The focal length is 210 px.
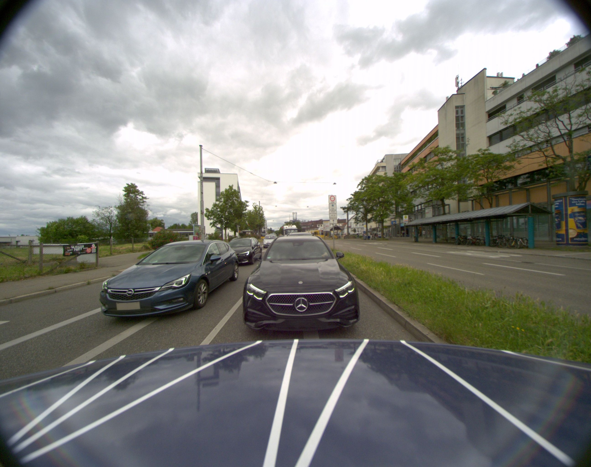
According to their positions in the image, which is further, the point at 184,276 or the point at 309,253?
the point at 309,253

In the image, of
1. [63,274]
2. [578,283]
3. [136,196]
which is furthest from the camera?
[136,196]

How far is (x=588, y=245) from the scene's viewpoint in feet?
54.4

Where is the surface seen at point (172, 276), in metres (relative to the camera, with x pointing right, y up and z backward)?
(-2.49, -0.81, -4.19)

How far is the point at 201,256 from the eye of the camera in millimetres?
5681

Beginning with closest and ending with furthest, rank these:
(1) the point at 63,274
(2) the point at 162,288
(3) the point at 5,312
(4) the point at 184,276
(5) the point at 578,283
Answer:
(2) the point at 162,288 < (4) the point at 184,276 < (3) the point at 5,312 < (5) the point at 578,283 < (1) the point at 63,274

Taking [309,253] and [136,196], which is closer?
[309,253]

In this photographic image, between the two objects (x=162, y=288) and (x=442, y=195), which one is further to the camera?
(x=442, y=195)

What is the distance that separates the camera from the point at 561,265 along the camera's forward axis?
35.4 feet

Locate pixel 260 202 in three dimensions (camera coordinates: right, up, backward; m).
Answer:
(-10.35, 9.54, -58.72)

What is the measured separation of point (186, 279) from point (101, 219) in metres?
57.4

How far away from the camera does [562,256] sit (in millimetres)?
12963

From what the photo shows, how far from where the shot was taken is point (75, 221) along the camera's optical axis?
37915 mm

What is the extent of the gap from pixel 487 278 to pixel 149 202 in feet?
218

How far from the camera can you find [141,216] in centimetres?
4808

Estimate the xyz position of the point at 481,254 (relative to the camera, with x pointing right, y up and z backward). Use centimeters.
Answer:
(1434, -141, -1611)

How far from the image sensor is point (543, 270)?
31.0 ft

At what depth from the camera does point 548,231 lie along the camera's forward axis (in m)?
20.8

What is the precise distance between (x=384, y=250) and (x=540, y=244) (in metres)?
14.5

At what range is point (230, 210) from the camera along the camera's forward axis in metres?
28.5

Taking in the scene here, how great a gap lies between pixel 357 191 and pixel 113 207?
53.4m

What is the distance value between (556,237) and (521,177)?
1817 cm

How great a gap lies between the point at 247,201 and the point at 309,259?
26514mm
